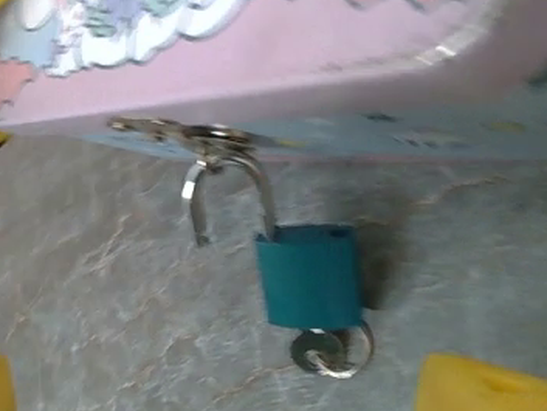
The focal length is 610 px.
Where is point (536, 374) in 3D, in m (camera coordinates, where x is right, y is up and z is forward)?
(0.053, -0.034, 0.131)

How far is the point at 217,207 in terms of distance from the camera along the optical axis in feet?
0.683

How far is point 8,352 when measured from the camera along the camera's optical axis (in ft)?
1.019

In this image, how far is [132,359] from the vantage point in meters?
0.231

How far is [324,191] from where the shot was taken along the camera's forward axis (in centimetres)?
17.6

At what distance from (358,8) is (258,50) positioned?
0.059 ft

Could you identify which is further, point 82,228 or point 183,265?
point 82,228

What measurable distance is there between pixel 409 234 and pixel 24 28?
12.0cm

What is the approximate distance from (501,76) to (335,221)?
0.325 ft

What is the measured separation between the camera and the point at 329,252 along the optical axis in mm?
150

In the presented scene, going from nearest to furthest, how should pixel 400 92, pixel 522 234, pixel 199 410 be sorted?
pixel 400 92, pixel 522 234, pixel 199 410

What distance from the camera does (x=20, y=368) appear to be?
0.297 meters

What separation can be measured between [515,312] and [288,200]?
0.072 meters

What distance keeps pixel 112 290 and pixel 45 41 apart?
12.4 cm

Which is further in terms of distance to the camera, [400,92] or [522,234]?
[522,234]

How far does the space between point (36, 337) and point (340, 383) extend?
7.21 inches

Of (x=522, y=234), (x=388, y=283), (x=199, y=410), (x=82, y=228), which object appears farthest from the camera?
(x=82, y=228)

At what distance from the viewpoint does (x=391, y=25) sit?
0.076m

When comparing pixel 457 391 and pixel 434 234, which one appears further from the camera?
pixel 434 234

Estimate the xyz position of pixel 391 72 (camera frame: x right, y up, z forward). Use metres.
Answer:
(0.015, 0.017, 0.077)

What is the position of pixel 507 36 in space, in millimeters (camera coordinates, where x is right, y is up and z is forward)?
(27, 19, 71)

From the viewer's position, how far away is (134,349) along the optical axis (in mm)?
231

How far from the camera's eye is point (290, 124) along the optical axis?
0.107 m
